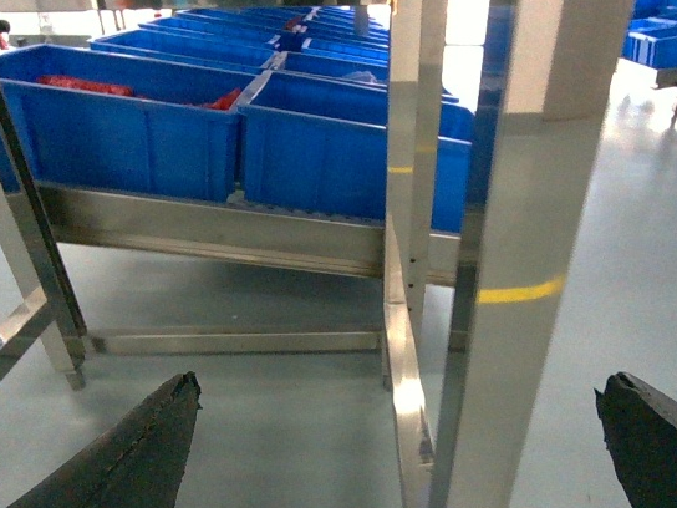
Of the spot at pixel (642,427) and the steel post at (529,216), which one is farther from the camera?

Of the pair the steel post at (529,216) and the spot at pixel (642,427), the one farther out is the steel post at (529,216).

Of the spot at pixel (493,291) and the spot at pixel (81,390), which one is farther from the camera?

Of the pair the spot at pixel (81,390) and the spot at pixel (493,291), the one farther out is the spot at pixel (81,390).

Of the spot at pixel (597,128) and the spot at pixel (626,418), which one is farther from the camera?

Of the pair the spot at pixel (626,418) and the spot at pixel (597,128), the one farther out is the spot at pixel (597,128).

